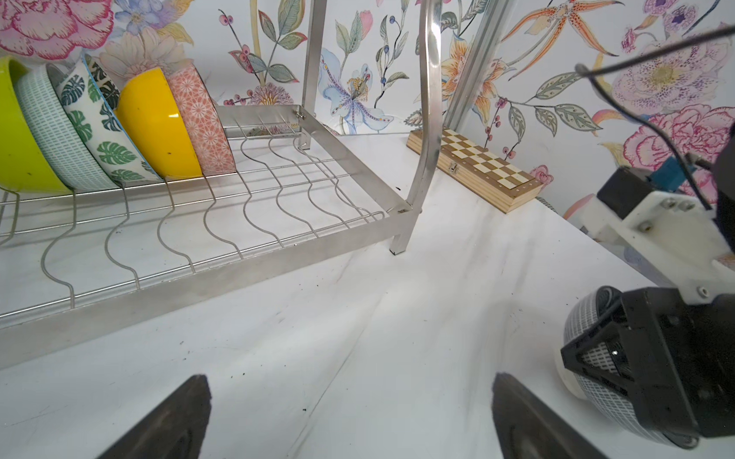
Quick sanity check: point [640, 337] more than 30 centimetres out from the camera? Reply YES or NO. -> NO.
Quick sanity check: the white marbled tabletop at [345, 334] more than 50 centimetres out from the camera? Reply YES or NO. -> NO.
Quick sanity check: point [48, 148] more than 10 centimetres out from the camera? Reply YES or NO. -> YES.
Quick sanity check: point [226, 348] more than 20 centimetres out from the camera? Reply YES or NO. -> YES.
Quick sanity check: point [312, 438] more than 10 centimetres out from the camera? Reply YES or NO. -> YES.
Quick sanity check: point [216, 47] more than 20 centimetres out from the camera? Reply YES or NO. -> YES.
